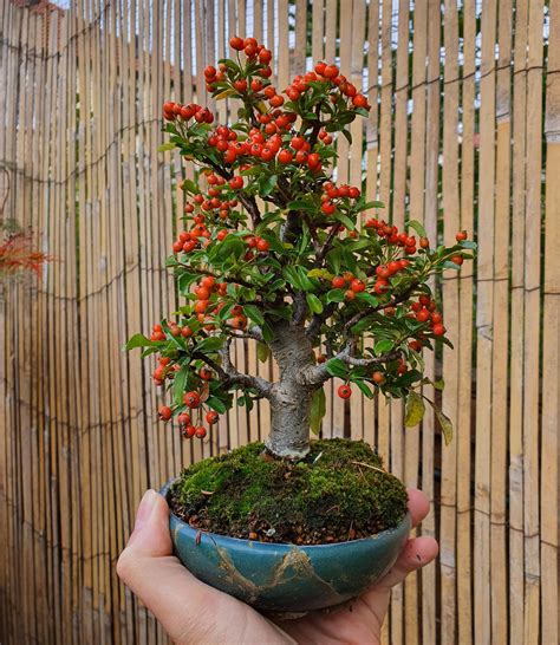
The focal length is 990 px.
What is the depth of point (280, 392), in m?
0.542
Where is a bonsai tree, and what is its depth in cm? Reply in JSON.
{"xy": [287, 260], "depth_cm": 51.9}
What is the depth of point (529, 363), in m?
0.648
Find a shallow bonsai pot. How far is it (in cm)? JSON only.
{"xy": [286, 565], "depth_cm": 47.2}
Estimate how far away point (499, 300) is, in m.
0.669
